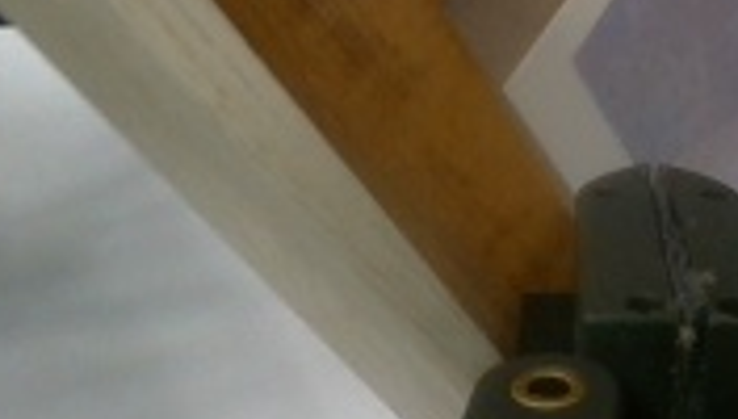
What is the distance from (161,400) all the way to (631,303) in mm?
212

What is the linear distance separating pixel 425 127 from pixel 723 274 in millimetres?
34

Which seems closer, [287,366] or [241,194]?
[241,194]

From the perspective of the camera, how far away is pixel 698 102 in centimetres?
14.7

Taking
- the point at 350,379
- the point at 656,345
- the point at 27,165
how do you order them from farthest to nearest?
1. the point at 27,165
2. the point at 350,379
3. the point at 656,345

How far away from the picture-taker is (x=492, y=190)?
3.97 inches

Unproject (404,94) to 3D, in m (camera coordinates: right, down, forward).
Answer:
(0.004, -0.012, 0.094)

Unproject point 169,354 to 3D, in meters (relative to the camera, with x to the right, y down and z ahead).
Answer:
(-0.055, 0.041, 0.279)

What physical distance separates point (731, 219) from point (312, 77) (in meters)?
0.044

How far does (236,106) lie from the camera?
80mm

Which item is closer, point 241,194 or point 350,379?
point 241,194

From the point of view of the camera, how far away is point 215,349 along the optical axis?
276 mm

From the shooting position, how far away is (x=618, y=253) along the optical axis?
87mm

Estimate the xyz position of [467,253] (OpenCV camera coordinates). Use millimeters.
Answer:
(10, 5, 95)

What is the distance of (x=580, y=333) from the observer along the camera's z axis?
7.7 centimetres

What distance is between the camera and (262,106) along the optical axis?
0.080 m

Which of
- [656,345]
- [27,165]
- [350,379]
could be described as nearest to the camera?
[656,345]

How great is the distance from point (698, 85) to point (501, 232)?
0.067 meters

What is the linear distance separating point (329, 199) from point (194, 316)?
208mm

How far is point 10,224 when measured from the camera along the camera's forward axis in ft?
1.088

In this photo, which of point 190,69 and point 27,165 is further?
point 27,165

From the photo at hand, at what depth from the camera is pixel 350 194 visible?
86 millimetres
